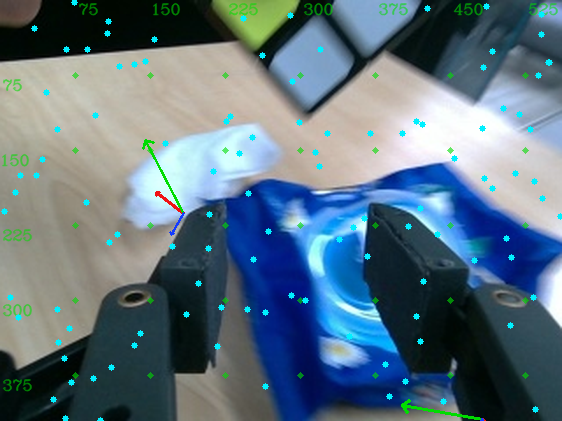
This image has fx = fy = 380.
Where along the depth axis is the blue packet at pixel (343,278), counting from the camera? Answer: The depth is 19.9 centimetres.
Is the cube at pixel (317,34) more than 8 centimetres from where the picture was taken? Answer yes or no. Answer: Yes.
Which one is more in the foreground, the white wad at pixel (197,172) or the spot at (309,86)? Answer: Looks like the spot at (309,86).
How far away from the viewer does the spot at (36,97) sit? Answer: Close to 29.4 centimetres.
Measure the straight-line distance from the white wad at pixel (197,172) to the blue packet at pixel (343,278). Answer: I get 10.8 centimetres.
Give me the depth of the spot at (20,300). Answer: Depth: 17.4 centimetres.
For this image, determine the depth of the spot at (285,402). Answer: I'd estimate 14.3 centimetres.
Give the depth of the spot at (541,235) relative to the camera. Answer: Roughly 23.5 centimetres.
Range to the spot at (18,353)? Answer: I'd say 15.8 centimetres.
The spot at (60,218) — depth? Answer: 21.4 centimetres from the camera.
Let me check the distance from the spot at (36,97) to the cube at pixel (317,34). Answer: Estimated: 27.5 centimetres.
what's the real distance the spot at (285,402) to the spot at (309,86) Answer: About 11.4 centimetres apart.
